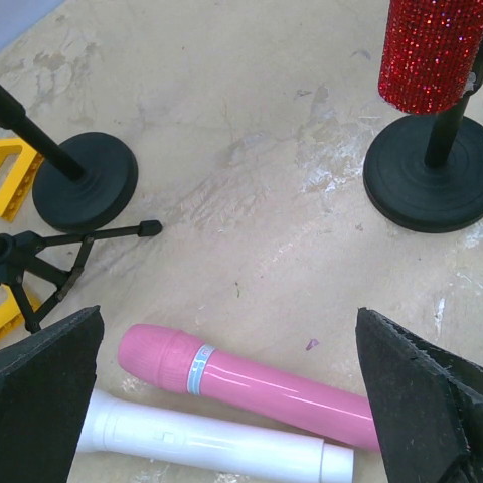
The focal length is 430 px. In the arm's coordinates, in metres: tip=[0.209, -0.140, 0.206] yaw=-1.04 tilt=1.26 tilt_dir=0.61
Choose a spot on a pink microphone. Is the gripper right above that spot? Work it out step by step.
Pink microphone: at (262, 380)
Where the gripper would land: (298, 375)
Offset right in the image ≈ -0.024 m
Offset up in the image ≈ -0.003 m
Image right, in the arm's axes = (cos(yaw), sin(yaw)) = (cos(-1.04), sin(-1.04)) = (0.506, -0.862)
Image up, in the arm's axes = (-sin(yaw), cos(yaw)) = (0.862, 0.506)
Move = offset right · image right + offset up · image up = -0.024 · (0.506, -0.862) + (-0.003) · (0.862, 0.506) = (-0.015, 0.019) m
Goal = tip + move = (0.209, -0.140) + (-0.015, 0.019) = (0.194, -0.121) m
Distance to move = √((-0.015)² + 0.019²) = 0.024 m
Lined up (within 0.02 m)? 0.024 ≥ 0.02, so no
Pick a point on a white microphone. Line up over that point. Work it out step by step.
White microphone: at (206, 443)
Where the gripper would land: (298, 375)
Offset right in the image ≈ -0.063 m
Offset up in the image ≈ -0.043 m
Image right, in the arm's axes = (cos(yaw), sin(yaw)) = (cos(-1.04), sin(-1.04)) = (0.506, -0.862)
Image up, in the arm's axes = (-sin(yaw), cos(yaw)) = (0.862, 0.506)
Move = offset right · image right + offset up · image up = -0.063 · (0.506, -0.862) + (-0.043) · (0.862, 0.506) = (-0.069, 0.033) m
Goal = tip + move = (0.209, -0.140) + (-0.069, 0.033) = (0.140, -0.107) m
Distance to move = √((-0.069)² + 0.033²) = 0.076 m
Lined up to begin with (within 0.02 m)? 0.076 ≥ 0.02, so no
